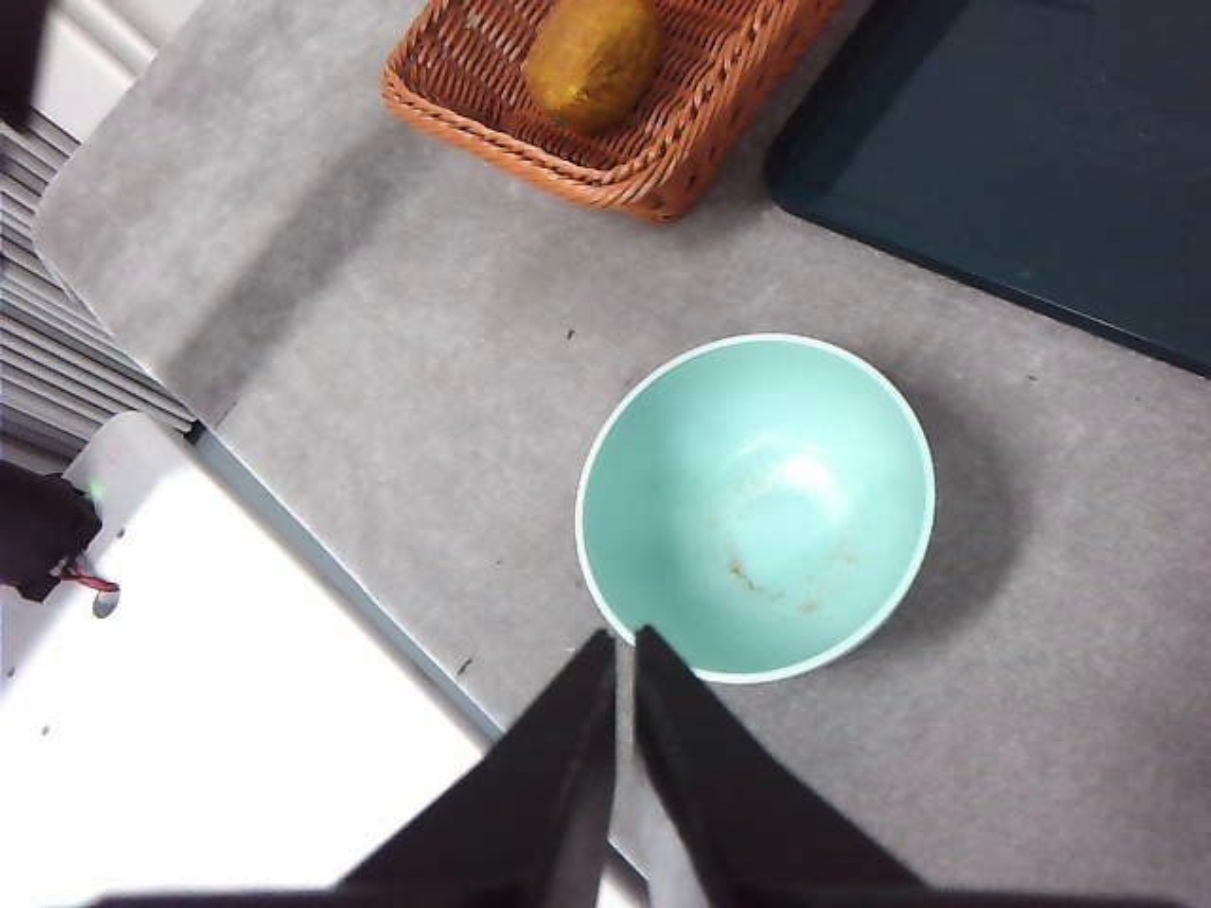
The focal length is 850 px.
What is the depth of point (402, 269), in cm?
46.3
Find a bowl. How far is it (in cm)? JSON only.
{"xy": [754, 496], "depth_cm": 33.7}
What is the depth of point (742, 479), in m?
0.336
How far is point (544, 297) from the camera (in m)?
0.417
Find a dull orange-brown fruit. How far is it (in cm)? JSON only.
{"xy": [595, 55], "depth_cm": 38.7}
